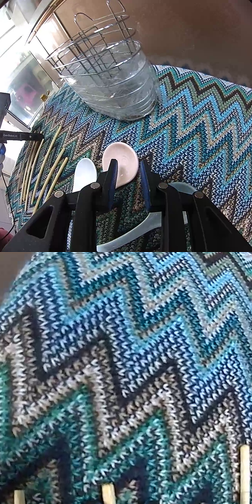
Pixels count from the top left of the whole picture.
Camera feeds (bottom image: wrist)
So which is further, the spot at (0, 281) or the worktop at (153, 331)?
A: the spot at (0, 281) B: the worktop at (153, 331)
A
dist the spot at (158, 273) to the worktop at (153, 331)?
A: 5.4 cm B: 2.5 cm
A
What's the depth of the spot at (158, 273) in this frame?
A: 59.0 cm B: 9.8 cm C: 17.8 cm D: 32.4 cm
C
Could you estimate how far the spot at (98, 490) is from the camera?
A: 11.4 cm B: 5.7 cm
A
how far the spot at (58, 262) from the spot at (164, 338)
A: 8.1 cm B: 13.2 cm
A
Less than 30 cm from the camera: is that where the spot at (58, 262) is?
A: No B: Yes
B
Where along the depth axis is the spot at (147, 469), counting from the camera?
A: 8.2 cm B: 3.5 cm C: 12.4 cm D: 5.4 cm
C
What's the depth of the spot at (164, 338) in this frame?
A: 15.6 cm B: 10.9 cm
A
